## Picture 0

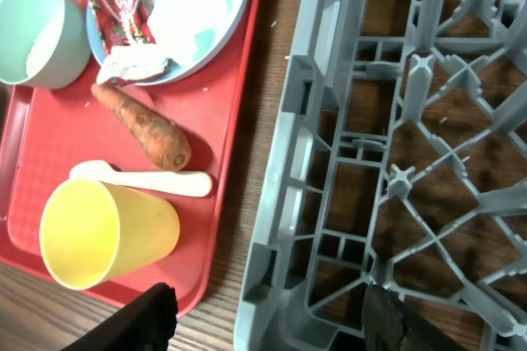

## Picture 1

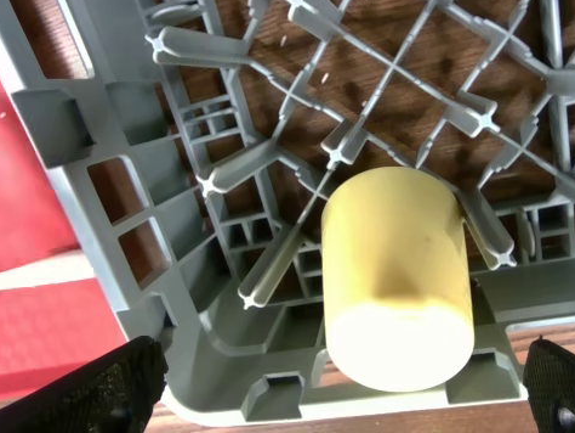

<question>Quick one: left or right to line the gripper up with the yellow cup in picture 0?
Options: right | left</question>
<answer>left</answer>
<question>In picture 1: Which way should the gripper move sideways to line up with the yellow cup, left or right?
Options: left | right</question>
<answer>right</answer>
